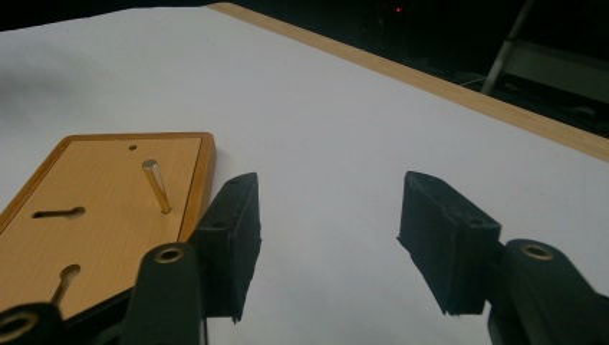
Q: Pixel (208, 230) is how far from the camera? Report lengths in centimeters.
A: Looks like 6.8 centimeters.
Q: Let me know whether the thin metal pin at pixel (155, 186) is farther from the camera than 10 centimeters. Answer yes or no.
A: Yes.
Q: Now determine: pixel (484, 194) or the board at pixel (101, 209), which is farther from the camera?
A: Pixel (484, 194) is the more distant one.
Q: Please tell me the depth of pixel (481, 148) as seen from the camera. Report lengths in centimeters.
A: 30.3 centimeters.
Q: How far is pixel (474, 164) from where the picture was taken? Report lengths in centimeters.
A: Looks like 28.4 centimeters.
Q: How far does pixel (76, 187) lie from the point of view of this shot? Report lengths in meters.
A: Somewhere near 0.219 meters.
